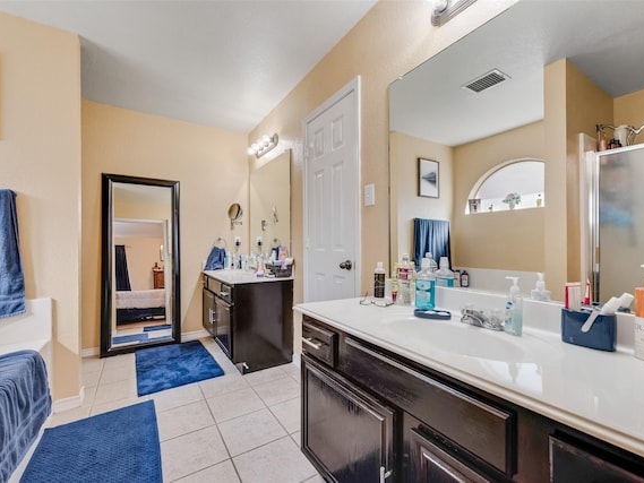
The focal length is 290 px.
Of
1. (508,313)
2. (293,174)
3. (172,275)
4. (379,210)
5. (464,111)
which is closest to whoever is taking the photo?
(508,313)

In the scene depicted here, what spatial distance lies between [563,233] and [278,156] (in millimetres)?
2619

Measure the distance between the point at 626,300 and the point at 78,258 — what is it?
115 inches

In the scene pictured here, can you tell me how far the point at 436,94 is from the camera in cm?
148

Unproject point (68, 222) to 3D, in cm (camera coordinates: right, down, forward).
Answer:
(-177, -14, 207)

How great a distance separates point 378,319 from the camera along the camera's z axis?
1.23 m

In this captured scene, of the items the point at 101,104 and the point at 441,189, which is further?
the point at 101,104

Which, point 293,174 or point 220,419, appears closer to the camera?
point 220,419

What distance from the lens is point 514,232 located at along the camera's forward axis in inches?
46.7

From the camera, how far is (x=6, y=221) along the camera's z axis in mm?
1843

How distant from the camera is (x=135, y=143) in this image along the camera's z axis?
3281mm

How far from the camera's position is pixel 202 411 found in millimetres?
2020

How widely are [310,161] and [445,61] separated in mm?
1319

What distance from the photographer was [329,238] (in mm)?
2296

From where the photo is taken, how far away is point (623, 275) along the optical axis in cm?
92

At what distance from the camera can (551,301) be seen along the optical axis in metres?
1.05

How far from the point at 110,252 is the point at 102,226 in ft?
0.93

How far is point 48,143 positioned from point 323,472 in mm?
2623

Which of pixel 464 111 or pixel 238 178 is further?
pixel 238 178

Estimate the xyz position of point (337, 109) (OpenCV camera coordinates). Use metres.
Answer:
(0.12, -0.99, 2.19)

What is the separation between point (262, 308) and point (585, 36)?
2.56 metres

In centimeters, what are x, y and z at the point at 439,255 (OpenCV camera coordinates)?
(58, 7, 145)

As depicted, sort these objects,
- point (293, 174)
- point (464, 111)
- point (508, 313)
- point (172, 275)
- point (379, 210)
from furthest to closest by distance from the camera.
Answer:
point (172, 275), point (293, 174), point (379, 210), point (464, 111), point (508, 313)
